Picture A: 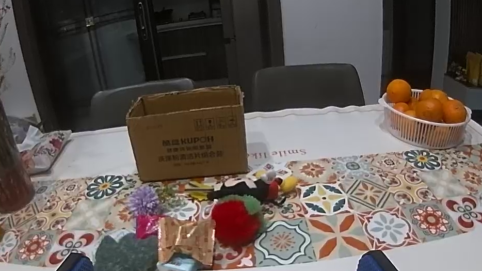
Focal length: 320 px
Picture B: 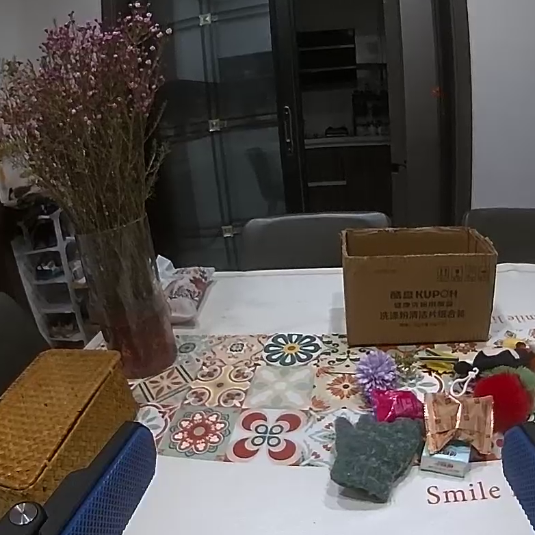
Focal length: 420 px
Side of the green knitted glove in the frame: right.
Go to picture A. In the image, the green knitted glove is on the left.
